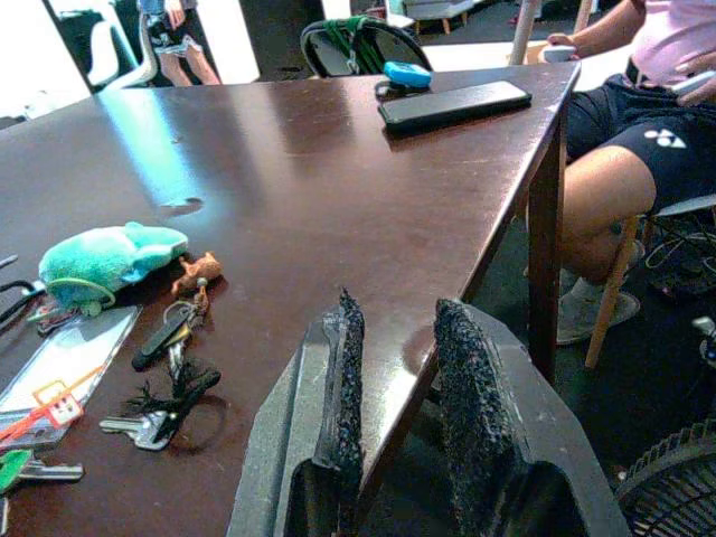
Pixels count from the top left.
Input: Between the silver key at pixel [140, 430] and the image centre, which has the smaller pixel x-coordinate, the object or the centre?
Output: The object
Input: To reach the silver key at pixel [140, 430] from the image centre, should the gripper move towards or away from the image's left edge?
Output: Towards
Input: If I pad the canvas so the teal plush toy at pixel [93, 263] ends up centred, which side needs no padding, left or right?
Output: Right
